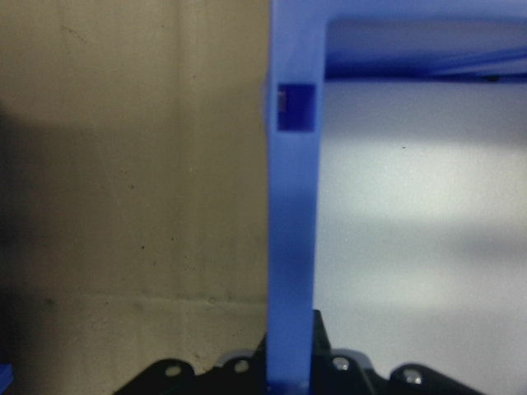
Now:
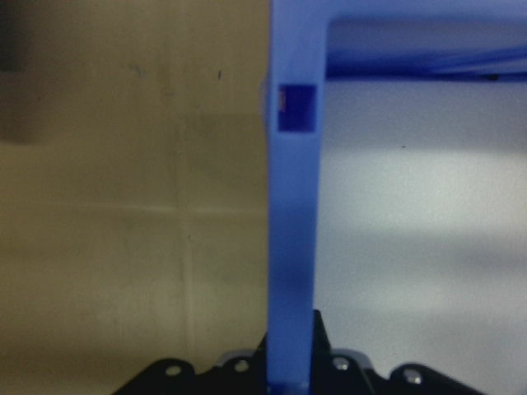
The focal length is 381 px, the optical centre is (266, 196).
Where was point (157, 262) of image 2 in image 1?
out of view
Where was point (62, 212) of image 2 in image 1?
out of view
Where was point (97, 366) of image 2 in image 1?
out of view
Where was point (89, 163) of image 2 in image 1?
out of view
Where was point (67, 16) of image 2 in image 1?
out of view
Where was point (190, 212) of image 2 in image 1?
out of view
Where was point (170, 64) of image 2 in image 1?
out of view
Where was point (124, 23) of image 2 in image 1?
out of view
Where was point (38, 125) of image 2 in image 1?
out of view
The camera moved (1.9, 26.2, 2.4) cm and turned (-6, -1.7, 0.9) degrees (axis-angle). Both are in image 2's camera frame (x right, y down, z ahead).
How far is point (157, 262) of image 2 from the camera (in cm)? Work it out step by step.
Match in image 1: out of view, so can't triangulate
Estimated depth ≈ 34.4 cm
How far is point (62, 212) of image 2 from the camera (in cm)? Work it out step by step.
Match in image 1: out of view, so can't triangulate
Estimated depth ≈ 32.8 cm
